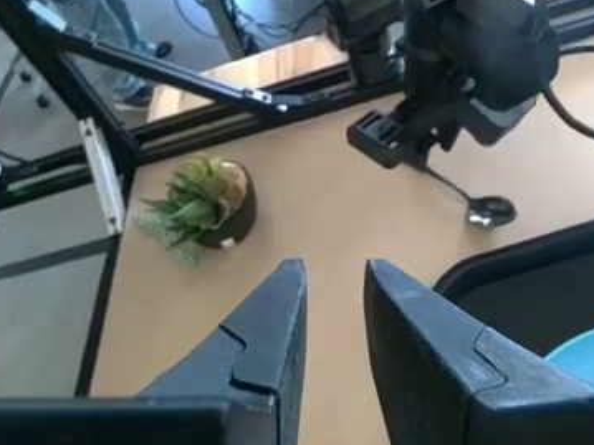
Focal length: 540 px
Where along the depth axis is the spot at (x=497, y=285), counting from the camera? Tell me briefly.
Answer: Depth: 19 inches.
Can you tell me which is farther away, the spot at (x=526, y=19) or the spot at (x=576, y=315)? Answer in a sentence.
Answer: I'd go with the spot at (x=576, y=315).
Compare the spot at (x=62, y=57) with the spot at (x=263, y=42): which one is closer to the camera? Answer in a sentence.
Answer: That's the spot at (x=62, y=57).
